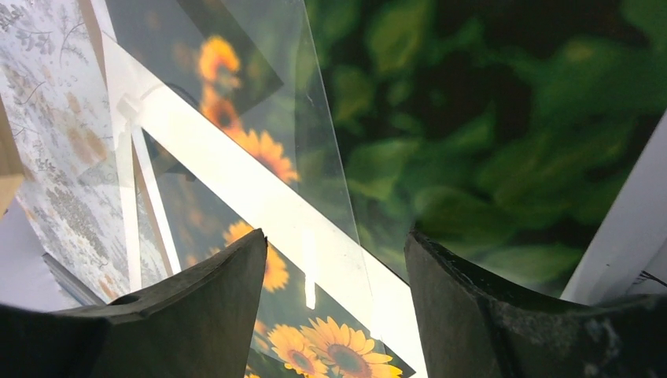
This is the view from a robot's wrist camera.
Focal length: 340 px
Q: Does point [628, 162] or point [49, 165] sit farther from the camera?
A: point [49, 165]
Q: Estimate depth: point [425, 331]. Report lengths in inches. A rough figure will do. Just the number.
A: 5
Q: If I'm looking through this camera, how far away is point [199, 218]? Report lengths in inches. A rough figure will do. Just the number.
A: 10
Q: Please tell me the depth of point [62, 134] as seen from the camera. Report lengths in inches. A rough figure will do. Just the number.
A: 13
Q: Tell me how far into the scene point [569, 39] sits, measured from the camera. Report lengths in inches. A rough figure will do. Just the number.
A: 4
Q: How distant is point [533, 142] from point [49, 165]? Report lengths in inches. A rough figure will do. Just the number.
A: 20
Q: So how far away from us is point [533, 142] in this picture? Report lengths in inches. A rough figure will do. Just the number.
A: 4
